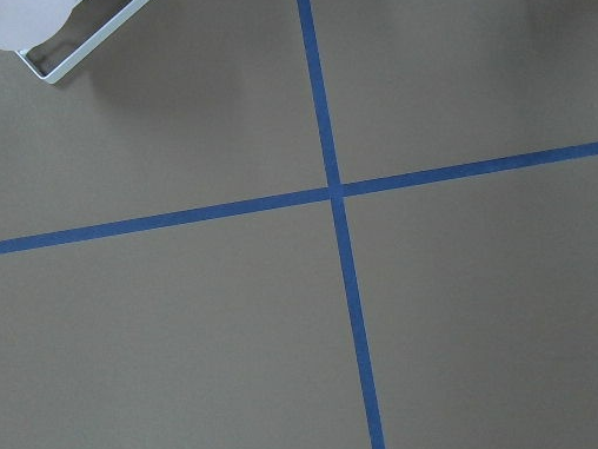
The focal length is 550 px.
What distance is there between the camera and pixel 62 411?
1.389 feet

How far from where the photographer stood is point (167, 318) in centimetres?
42.2

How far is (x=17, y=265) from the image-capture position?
425 millimetres

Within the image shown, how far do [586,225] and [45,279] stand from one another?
1.369 ft

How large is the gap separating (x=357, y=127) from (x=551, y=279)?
188 millimetres

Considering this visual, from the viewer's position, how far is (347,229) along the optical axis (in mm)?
420

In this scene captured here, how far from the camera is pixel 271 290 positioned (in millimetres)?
421

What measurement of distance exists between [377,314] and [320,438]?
104 millimetres

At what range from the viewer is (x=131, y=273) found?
1.388 feet

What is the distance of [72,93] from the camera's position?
425 mm

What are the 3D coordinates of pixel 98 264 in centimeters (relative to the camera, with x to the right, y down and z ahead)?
(-15.5, 3.1, 42.4)

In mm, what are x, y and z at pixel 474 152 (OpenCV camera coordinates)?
(135, -55, 418)

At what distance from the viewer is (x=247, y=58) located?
0.423m

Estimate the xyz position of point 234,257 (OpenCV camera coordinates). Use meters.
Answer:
(-0.049, 0.025, 0.421)

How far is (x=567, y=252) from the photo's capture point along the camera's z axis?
41.6cm

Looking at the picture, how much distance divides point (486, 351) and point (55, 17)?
0.376 metres

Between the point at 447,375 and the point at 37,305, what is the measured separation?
1.048ft

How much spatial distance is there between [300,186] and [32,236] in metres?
0.211
